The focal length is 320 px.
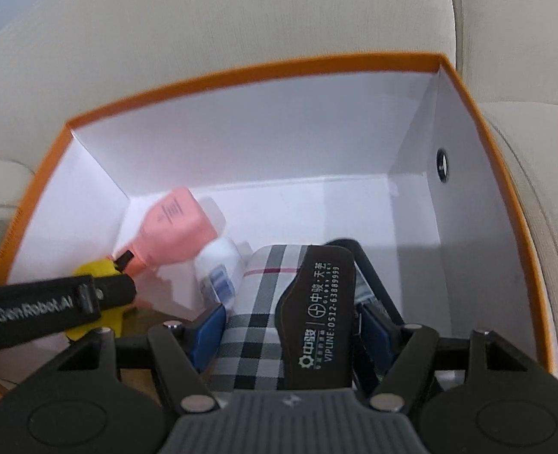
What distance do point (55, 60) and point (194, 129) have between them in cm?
27.7

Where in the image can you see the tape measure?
[93, 271]

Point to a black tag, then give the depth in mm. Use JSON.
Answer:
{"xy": [320, 314], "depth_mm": 113}

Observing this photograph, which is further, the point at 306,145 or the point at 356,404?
the point at 306,145

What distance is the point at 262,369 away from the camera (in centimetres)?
10.7

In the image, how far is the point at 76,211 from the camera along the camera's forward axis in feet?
0.76

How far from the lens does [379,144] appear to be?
0.22m

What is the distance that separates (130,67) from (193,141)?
167mm

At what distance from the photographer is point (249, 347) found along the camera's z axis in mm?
112

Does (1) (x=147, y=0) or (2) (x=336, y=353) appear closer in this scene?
(2) (x=336, y=353)

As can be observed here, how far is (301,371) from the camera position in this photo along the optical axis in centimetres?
10.2

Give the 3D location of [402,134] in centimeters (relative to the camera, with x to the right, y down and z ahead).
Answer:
(8.9, -6.8, 21.3)

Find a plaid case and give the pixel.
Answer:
(256, 314)

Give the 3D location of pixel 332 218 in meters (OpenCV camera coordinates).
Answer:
(0.040, -0.006, 0.233)

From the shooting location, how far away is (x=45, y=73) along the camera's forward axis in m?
0.30

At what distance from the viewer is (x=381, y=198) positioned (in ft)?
0.77

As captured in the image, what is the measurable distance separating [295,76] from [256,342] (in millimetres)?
158

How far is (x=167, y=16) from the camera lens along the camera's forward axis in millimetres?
261

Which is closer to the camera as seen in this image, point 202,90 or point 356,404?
point 356,404

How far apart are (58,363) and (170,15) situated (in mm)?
325
